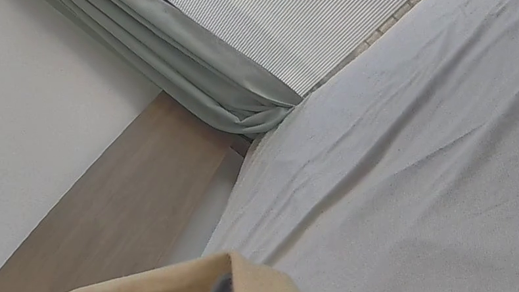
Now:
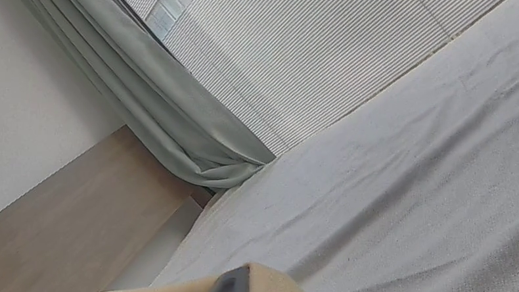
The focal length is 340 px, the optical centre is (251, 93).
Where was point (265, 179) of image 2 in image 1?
[299, 118]
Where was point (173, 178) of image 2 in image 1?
[215, 131]
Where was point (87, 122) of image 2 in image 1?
[127, 94]
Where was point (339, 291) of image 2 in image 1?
[397, 170]
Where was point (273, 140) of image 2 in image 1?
[298, 82]
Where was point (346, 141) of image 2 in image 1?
[370, 70]
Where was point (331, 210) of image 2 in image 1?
[372, 122]
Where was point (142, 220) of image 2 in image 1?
[195, 172]
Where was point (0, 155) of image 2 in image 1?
[58, 138]
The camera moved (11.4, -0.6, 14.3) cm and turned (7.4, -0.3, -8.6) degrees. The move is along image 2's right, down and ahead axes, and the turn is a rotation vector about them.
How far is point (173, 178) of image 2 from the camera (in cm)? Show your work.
In image 1: (215, 131)
Lens distortion: small
Without the rotation = (215, 131) rotated by (-7.4, 0.3, 8.6) degrees = (207, 170)
Parallax in x = 207 − 173 = 34 px
Pixels from centre = 207 − 251 = -44 px
Depth = (focal length × move right − pixels from centre × move ahead) ÷ parallax = (340 × 11.4 − (-44) × 14.3) ÷ 34 = (3876 − (-629.2)) ÷ 34 = 4505.2 ÷ 34 = 132.5 cm
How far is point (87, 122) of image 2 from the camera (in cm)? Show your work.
In image 1: (127, 94)
Lens distortion: too large to triangulate
Estimated depth ≈ 128.2 cm
